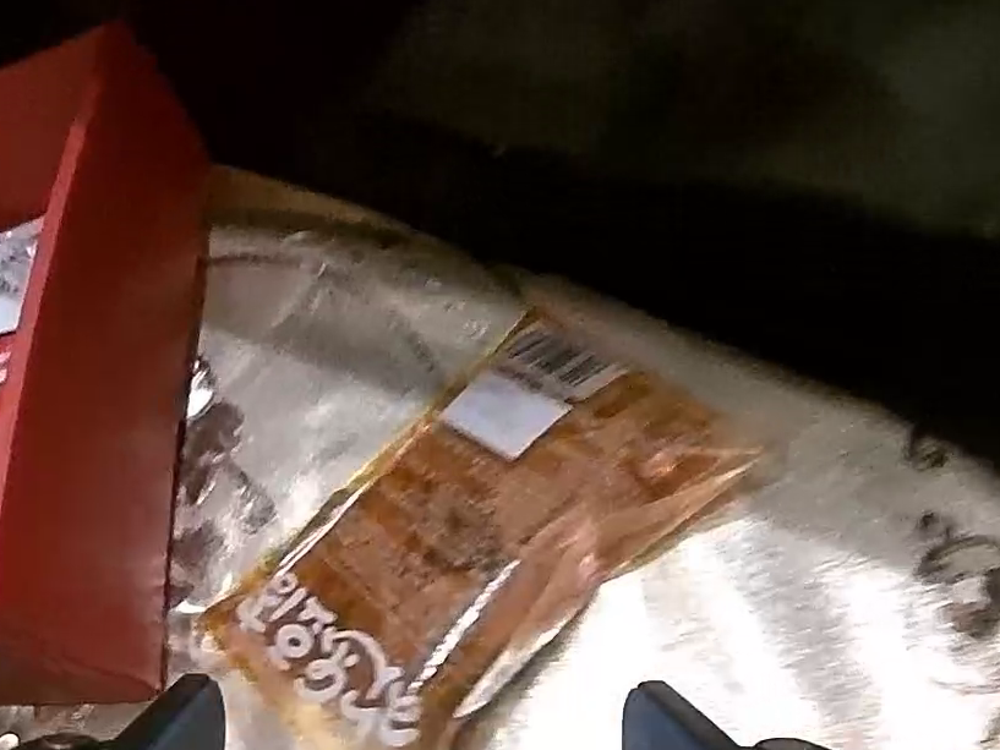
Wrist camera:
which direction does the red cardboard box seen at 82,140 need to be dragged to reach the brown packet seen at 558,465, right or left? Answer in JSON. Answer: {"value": "right"}
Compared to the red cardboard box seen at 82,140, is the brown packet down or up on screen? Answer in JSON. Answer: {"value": "down"}
